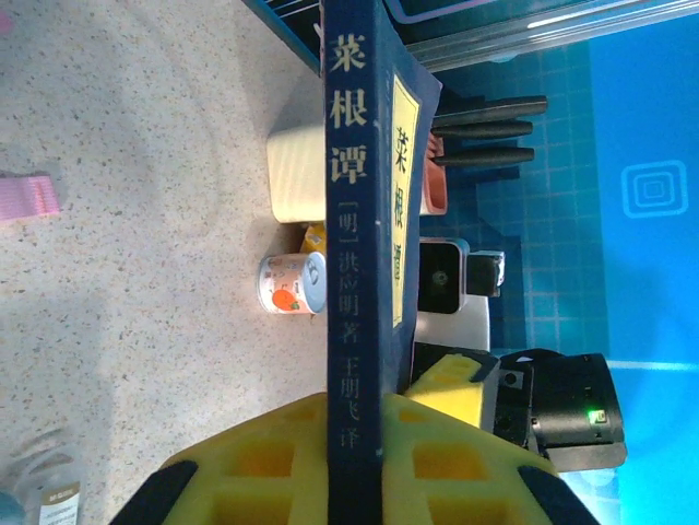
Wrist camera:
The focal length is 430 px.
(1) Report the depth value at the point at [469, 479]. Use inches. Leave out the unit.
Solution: 2.6
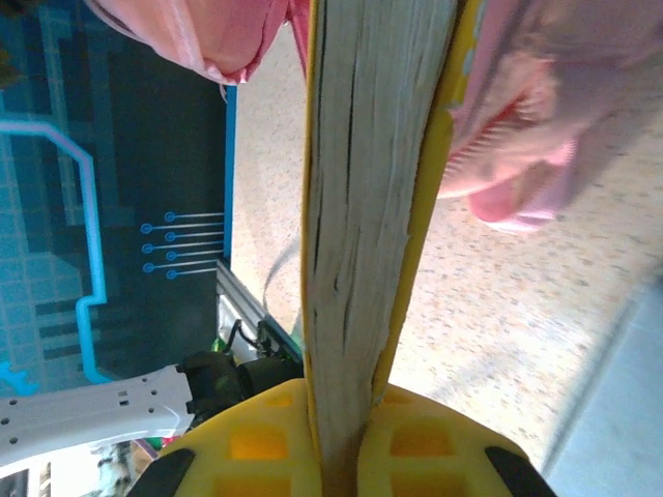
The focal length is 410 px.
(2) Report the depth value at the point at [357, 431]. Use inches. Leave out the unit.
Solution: 2.6
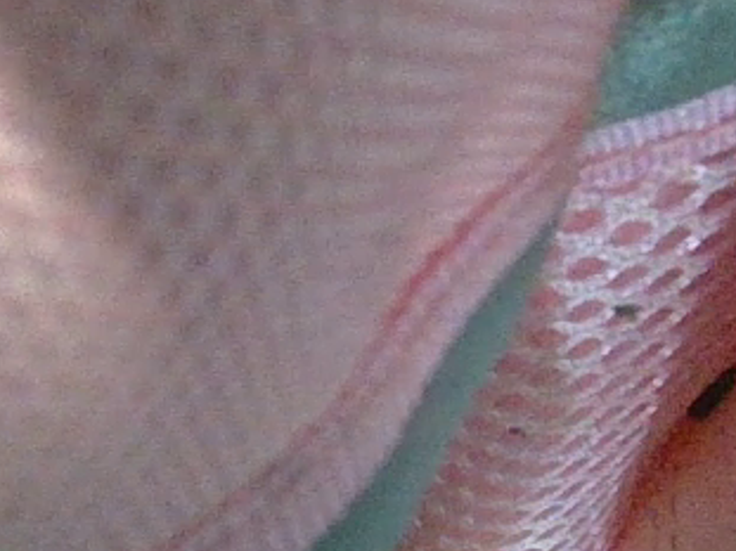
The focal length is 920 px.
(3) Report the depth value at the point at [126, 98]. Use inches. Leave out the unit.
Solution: 1.5
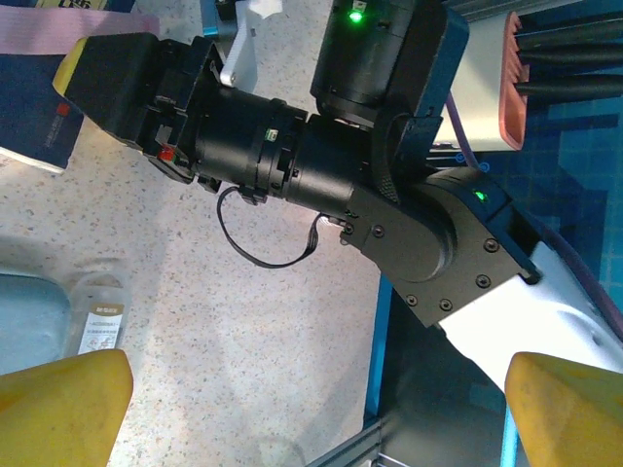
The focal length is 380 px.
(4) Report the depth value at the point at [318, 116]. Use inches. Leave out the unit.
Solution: 8.4
